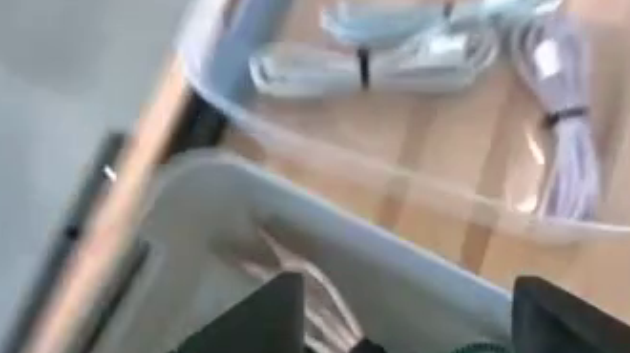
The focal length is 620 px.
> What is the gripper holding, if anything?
Nothing that can be clearly seen.
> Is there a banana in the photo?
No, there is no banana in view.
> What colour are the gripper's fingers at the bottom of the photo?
The gripper's fingers are black.
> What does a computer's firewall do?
It monitors network traffic and blocks connections that aren't allowed.
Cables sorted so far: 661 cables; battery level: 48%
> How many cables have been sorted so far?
661 cables
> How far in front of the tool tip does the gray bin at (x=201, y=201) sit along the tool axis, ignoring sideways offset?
0.117 m
